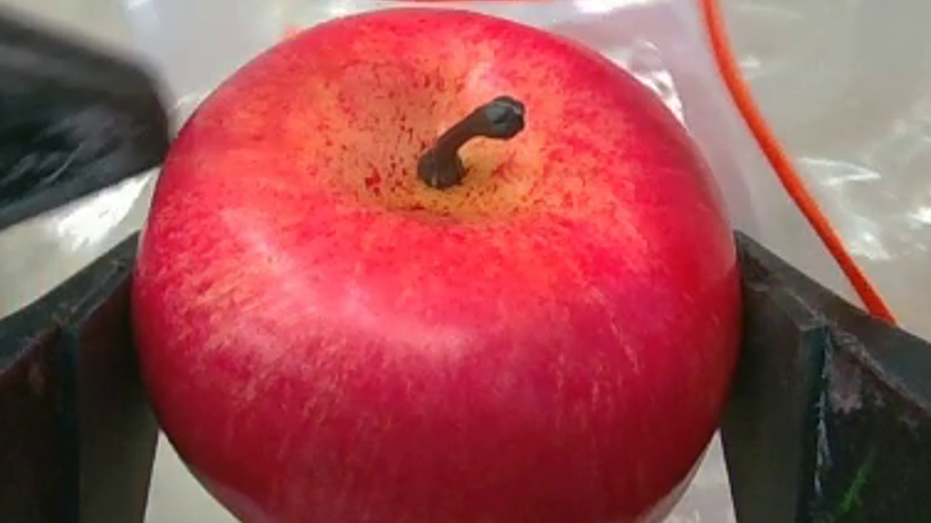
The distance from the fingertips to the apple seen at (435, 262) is 0.05 meters.
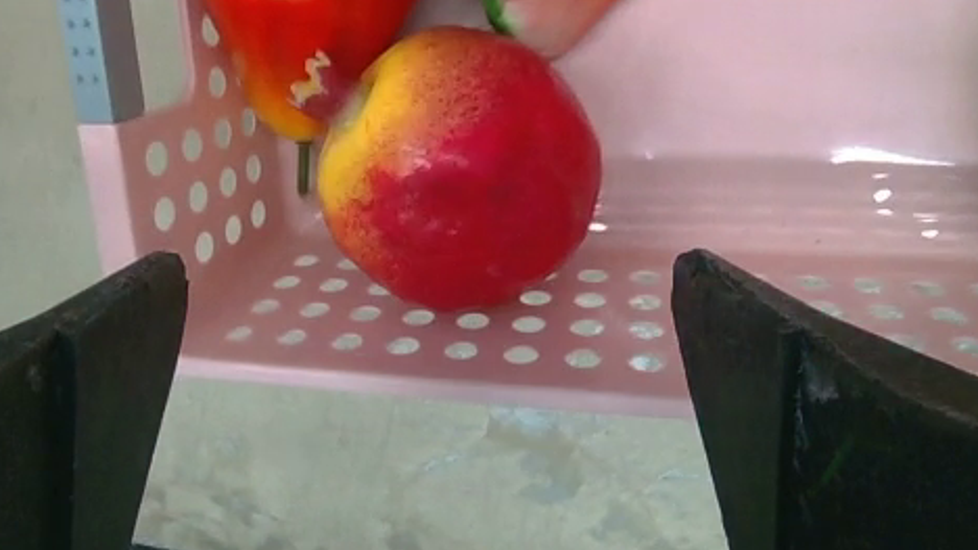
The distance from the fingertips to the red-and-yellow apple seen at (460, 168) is 0.04 meters.
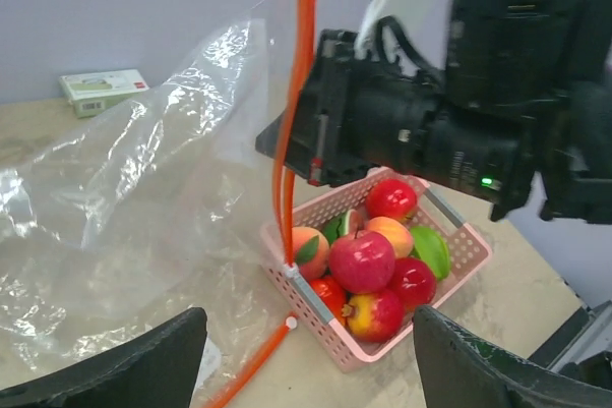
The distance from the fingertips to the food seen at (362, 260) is 0.31 meters.
